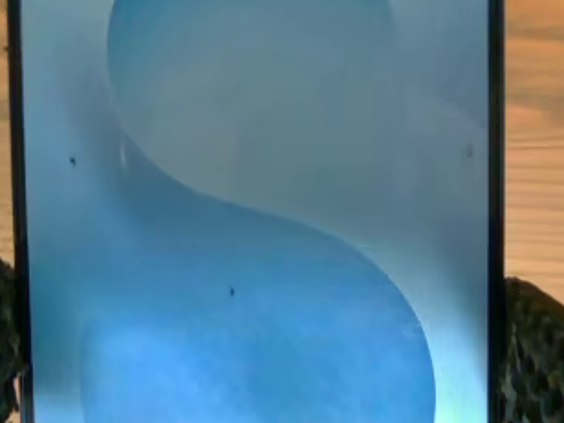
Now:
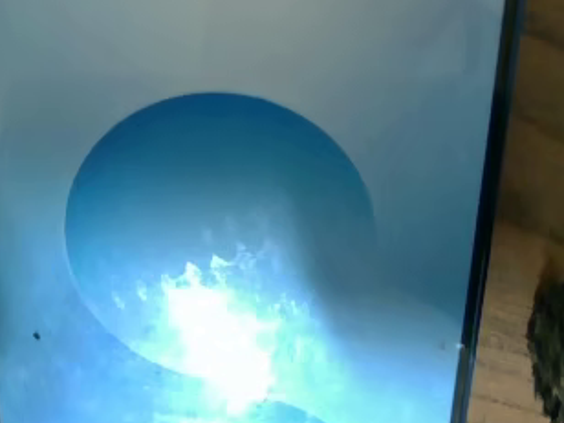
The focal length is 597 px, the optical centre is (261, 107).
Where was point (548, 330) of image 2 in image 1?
on the gripper
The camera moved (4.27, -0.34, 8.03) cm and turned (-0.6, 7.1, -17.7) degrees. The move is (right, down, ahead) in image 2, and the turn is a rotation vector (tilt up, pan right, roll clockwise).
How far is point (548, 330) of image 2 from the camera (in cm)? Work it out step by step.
Same point in image 1: it moves with the camera, so can't triangulate
Depth ~ 9.4 cm
